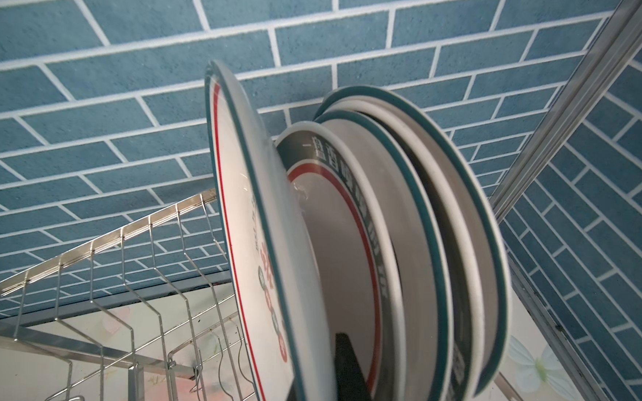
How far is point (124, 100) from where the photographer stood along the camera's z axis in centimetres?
26.7

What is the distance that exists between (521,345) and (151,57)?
0.666 m

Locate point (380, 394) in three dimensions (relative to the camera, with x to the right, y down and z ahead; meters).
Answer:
(0.025, 0.075, 0.100)

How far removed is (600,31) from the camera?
0.320 meters

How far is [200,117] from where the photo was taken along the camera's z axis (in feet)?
0.974

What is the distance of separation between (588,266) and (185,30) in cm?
65.1

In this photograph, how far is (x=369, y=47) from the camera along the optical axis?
279 millimetres

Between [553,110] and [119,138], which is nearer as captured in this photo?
[119,138]

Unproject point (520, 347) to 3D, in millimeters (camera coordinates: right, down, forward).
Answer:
(352, 242, 430)

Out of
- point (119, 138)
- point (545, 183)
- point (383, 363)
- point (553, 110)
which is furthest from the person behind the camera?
point (545, 183)

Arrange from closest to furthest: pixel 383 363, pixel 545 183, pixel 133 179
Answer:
pixel 383 363, pixel 133 179, pixel 545 183

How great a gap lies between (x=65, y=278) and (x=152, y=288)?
0.475 ft

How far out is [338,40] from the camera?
26.6 centimetres

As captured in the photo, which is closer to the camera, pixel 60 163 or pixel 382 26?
pixel 382 26

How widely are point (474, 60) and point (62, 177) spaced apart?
549 millimetres

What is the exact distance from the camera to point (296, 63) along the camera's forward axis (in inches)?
10.83

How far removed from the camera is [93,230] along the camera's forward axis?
1.301 ft

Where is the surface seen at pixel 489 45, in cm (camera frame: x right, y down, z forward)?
(20.7, -17.9, 30.5)

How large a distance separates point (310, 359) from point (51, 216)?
1.613 feet

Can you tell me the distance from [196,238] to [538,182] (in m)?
0.663

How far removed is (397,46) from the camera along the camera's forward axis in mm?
284

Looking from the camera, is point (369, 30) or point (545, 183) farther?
point (545, 183)

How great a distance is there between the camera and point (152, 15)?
222 millimetres
